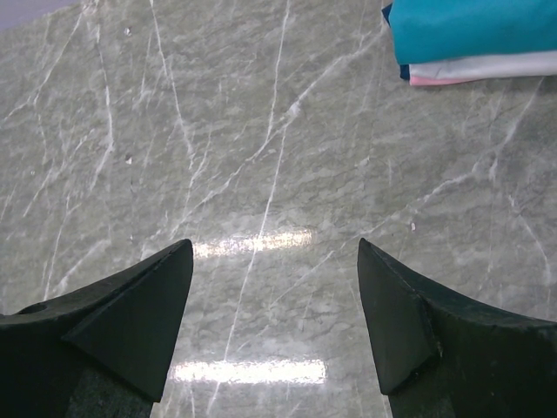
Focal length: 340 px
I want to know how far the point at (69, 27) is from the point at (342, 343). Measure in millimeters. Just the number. 612
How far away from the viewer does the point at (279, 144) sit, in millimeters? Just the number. 396
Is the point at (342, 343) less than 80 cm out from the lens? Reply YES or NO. YES
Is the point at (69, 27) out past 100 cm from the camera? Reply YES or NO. NO
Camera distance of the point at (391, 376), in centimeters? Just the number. 10.3
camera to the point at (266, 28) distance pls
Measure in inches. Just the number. 16.8
